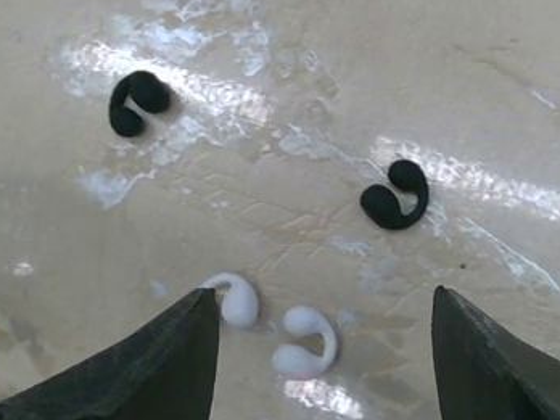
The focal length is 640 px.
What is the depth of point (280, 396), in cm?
24.7
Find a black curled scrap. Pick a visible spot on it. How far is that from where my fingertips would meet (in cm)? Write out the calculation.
Where the fingertips would meet: at (323, 303), depth ≈ 14.9 cm
Black curled scrap: at (378, 201), depth ≈ 23.8 cm
Ahead = object depth − fingertip depth = 23.8 − 14.9 = 8.9 cm
Right of the fingertips ≈ 2.0 cm
Down from the fingertips ≈ -2.7 cm
Straight-line distance = √(ahead² + right² + down²) = √(8.9² + 2.0² + (-2.7)²) = 9.5 cm
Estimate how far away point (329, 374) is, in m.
0.24
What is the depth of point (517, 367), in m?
0.09
